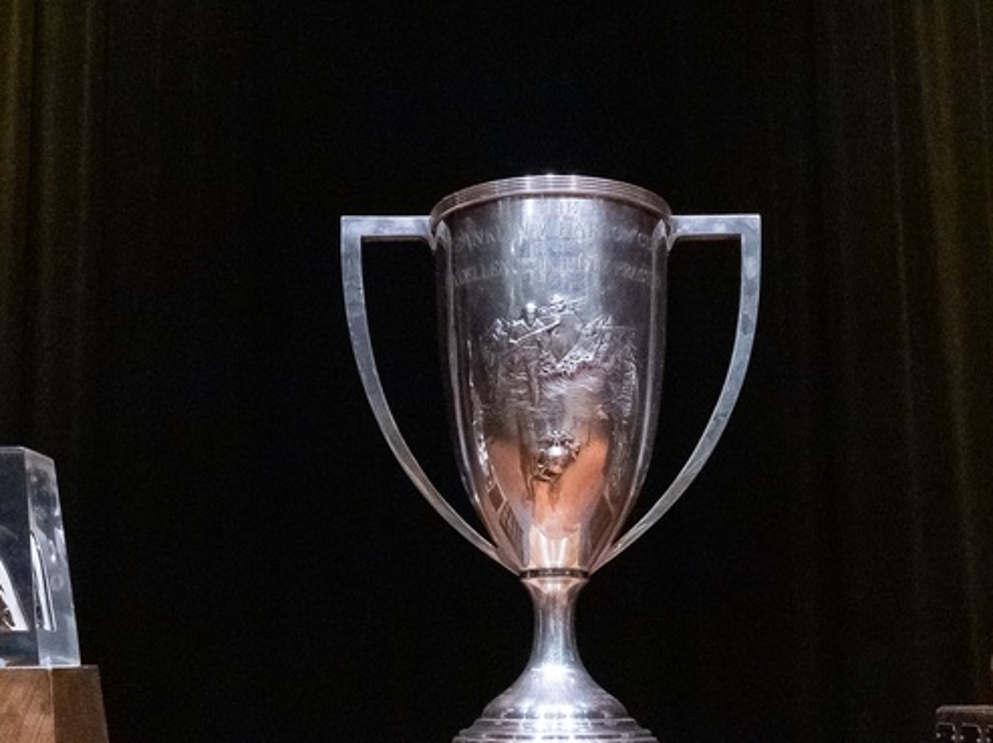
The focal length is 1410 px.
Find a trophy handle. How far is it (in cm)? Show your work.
Pixel: (367, 359)
Opposite edges: (351, 214), (496, 560)
Size in pixels = √((496 - 351)² + (560 - 214)²) = 375 px
Physical size ≈ 32.6 cm
Distance = focal length × physical size / size in pixels = 1410 × 32.6 / 375 = 122.6 cm
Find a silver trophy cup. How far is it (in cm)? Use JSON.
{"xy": [552, 411], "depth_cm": 115.3}
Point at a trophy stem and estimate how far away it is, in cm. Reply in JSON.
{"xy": [554, 695], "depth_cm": 114.3}
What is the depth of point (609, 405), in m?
1.17
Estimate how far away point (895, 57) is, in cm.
173.9
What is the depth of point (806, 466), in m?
1.70
